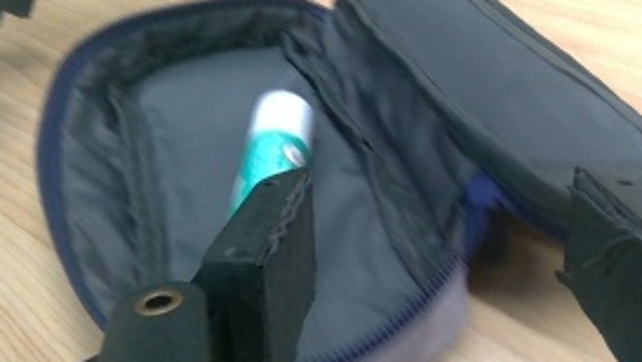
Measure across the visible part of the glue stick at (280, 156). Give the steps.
Real span ≈ 2.4 cm
Opposite edges: (246, 148), (305, 163)
Span in pixels = √((305 − 246)² + (163 − 148)²) = 61 px
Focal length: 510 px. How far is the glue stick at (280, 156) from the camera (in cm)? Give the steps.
Depth = focal length × real span ÷ span in pixels = 510 × 2.4 ÷ 61 = 20.1 cm
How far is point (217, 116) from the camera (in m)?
0.248
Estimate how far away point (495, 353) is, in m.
0.169
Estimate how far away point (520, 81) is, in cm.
21.6
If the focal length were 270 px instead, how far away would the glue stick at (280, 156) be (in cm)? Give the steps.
Depth = focal length × real span ÷ span in pixels = 270 × 2.4 ÷ 61 = 10.6 cm
